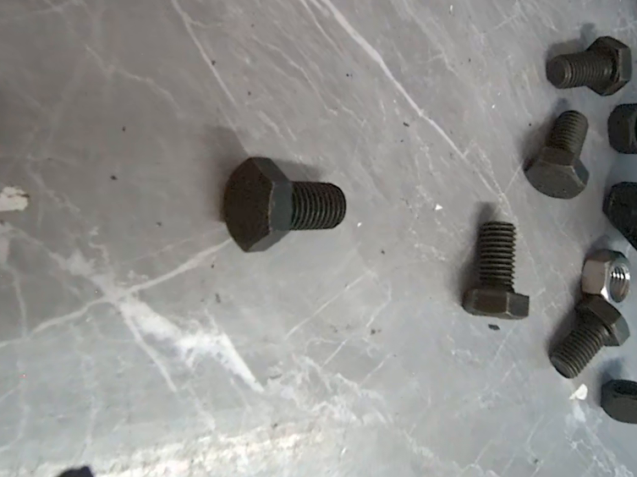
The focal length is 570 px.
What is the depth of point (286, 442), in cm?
18.0
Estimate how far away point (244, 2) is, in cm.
16.6
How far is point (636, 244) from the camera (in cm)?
26.3
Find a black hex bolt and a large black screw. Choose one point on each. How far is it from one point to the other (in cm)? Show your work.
Black hex bolt: pixel (271, 205), depth: about 15.0 cm
Large black screw: pixel (599, 322), depth: about 25.4 cm
Offset in the image plane: about 13.9 cm
Depth offset = 25.4 - 15.0 = 10.4 cm
Distance = sqrt(offset in the image plane^2 + depth offset^2) = sqrt(13.9^2 + 10.4^2) = 17.4 cm
